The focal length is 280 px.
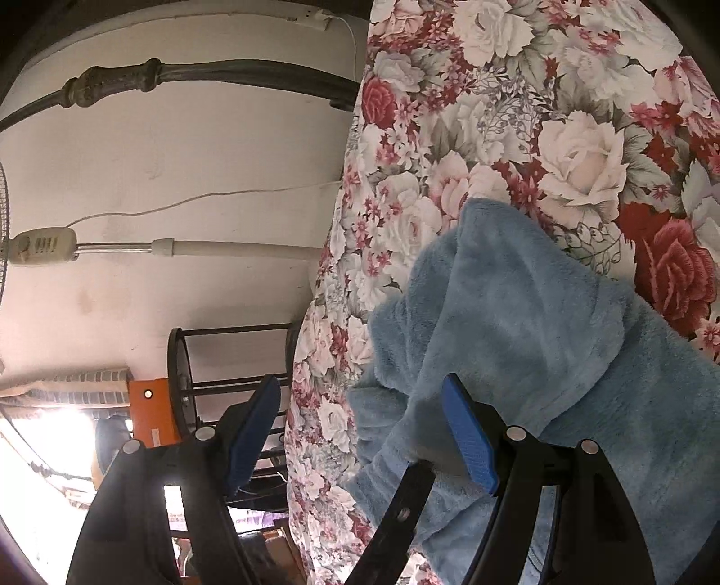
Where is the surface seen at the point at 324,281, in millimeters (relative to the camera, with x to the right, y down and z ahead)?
(-58, -40, 440)

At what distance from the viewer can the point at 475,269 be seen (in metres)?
0.187

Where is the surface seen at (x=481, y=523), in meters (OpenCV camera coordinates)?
(0.106, 0.191, 0.170)

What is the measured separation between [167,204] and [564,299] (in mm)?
841

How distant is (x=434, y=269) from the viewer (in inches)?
8.71

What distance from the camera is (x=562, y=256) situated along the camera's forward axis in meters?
0.136

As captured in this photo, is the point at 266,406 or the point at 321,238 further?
the point at 321,238

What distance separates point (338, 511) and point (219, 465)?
52.8cm

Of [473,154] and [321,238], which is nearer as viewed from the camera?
[473,154]

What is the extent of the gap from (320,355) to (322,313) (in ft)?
0.233

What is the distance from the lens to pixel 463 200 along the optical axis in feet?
0.710

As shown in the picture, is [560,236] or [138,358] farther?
[138,358]

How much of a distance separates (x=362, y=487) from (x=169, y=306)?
30.97 inches

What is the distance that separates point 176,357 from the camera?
0.643m

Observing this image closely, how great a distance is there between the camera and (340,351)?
402 mm

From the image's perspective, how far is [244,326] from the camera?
90.2 cm

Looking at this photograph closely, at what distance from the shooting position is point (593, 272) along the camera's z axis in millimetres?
130
